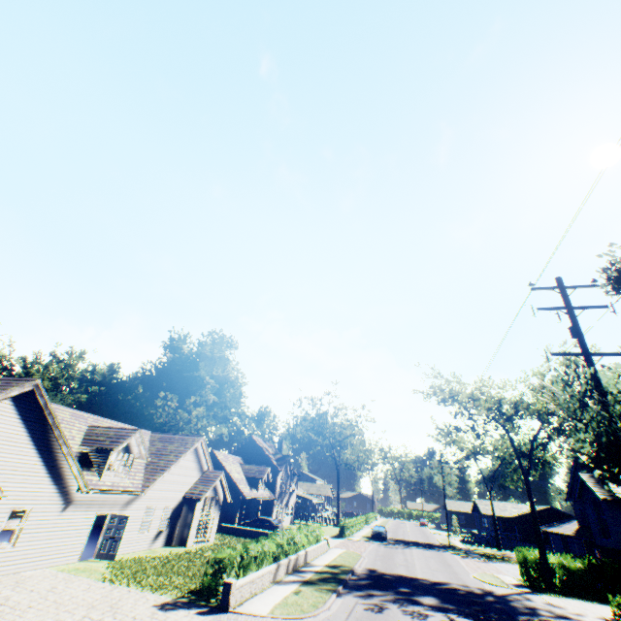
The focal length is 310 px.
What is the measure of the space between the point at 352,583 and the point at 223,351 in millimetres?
64363

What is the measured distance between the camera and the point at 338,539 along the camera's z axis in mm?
37875

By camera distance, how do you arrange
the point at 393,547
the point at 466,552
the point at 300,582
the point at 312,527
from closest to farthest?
the point at 300,582 → the point at 312,527 → the point at 393,547 → the point at 466,552

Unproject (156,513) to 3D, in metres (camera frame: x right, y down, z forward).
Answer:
(-11.05, 14.61, 22.31)

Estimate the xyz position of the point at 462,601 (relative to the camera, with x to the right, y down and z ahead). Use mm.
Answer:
(8750, 16745, 17891)

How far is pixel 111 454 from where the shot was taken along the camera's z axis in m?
19.2

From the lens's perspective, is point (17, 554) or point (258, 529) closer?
point (17, 554)

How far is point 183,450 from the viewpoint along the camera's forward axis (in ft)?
82.6

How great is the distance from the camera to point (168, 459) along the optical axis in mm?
24109

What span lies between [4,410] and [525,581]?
3581 cm

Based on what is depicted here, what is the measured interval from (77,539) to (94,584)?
4213 mm

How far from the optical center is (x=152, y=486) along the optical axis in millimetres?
21547

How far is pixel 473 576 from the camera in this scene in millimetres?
25031

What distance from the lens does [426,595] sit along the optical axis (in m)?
18.2

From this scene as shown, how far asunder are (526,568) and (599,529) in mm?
11051

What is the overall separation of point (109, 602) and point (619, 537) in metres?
38.1

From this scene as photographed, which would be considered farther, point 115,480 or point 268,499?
point 268,499

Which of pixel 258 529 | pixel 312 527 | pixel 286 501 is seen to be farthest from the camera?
pixel 286 501

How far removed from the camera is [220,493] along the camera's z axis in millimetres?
28250

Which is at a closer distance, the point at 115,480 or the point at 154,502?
the point at 115,480

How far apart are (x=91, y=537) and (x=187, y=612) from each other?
16.9 metres

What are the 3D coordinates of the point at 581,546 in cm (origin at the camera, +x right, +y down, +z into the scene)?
(2986, 2601, 3419)

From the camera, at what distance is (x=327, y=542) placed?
2922cm
